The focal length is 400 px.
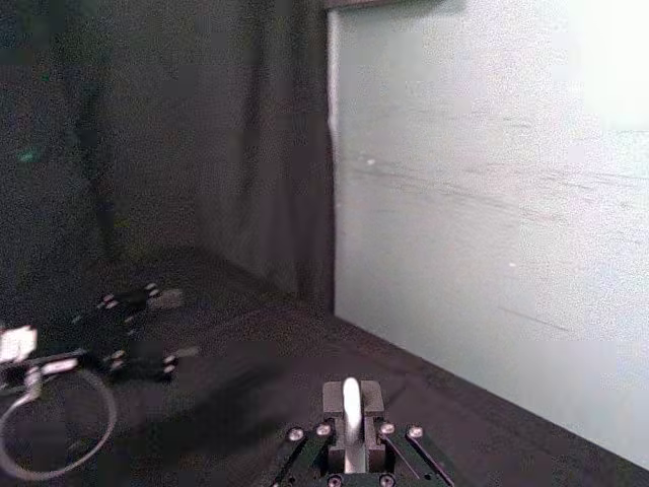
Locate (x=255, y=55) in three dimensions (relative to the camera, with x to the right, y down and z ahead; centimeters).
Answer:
(-13.5, -37.1, 78.0)

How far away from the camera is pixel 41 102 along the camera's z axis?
0.620m

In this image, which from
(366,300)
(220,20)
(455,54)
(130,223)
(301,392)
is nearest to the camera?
(301,392)

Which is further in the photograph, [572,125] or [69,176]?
[69,176]

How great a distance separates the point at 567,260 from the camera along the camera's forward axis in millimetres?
641

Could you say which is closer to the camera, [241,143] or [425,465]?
[425,465]

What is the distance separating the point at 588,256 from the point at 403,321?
40.1 centimetres

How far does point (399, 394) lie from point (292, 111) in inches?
24.07

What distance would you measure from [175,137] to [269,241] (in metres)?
0.305

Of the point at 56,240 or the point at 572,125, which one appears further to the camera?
the point at 56,240

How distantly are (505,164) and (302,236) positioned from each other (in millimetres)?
464

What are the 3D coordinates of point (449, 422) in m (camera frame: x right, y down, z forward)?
(0.133, 0.189, 0.420)

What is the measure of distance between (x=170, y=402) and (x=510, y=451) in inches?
14.22

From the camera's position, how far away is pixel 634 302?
59.4cm

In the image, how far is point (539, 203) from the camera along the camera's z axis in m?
0.646

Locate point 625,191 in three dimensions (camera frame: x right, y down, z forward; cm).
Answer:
(43.1, -7.6, 56.6)

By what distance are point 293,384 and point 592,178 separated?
20.53 inches

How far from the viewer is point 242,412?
0.436 metres

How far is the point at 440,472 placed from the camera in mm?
116

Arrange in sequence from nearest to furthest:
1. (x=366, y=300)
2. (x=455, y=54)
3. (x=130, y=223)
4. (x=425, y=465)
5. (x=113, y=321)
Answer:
(x=425, y=465) < (x=113, y=321) < (x=455, y=54) < (x=130, y=223) < (x=366, y=300)

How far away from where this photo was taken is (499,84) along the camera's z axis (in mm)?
638

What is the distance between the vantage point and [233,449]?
15.44 inches

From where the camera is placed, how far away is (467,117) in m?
0.687
